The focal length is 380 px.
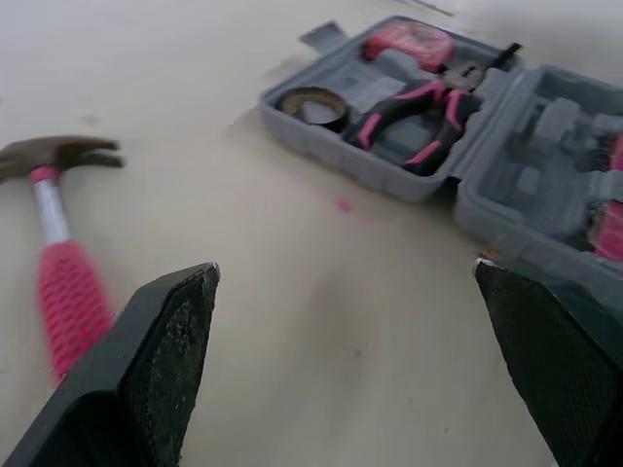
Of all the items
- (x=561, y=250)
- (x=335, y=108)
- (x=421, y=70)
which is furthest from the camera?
(x=421, y=70)

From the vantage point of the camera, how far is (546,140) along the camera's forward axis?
0.776 ft

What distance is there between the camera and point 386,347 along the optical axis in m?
0.150

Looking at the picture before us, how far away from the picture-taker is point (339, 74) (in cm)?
25.7

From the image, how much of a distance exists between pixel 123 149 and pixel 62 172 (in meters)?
0.031

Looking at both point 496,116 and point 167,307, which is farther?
point 496,116

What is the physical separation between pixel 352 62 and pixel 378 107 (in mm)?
63

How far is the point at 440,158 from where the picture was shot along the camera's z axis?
0.203 metres

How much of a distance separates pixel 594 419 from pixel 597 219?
171mm

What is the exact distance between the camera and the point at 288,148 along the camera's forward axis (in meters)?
0.212

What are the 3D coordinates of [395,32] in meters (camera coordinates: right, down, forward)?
(0.062, -0.158, 0.297)

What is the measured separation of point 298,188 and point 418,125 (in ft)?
0.292

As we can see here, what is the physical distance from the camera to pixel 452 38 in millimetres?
309

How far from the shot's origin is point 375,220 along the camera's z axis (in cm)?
18.8

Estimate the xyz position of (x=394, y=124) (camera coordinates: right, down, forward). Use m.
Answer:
(0.047, -0.066, 0.229)

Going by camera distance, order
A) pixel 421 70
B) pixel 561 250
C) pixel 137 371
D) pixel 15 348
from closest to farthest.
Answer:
pixel 137 371
pixel 15 348
pixel 561 250
pixel 421 70

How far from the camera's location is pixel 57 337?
13.2 centimetres

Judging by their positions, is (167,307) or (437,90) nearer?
(167,307)

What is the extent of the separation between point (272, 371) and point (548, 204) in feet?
0.565

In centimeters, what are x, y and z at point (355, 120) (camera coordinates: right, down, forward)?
(2.3, -6.7, 22.2)

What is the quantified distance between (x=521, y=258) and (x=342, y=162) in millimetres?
98

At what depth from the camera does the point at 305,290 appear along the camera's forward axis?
161mm
